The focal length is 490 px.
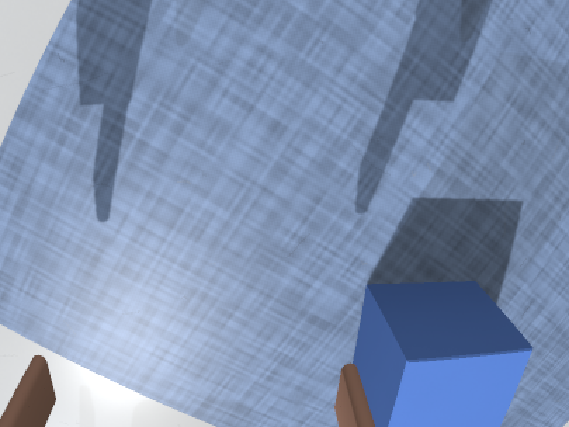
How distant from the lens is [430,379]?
13.2 centimetres

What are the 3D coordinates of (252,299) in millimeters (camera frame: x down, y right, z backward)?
(29, -11, -164)

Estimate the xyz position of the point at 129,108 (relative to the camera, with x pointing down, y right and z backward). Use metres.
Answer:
(-0.031, -0.045, -0.136)

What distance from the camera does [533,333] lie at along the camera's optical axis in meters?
0.190

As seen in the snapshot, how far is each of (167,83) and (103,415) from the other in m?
0.134

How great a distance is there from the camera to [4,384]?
0.168 m

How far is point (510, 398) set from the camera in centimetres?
14.1

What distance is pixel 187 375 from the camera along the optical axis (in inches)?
6.82

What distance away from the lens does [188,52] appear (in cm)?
13.3

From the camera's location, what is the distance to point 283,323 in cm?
17.0

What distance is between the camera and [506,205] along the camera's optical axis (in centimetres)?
16.5
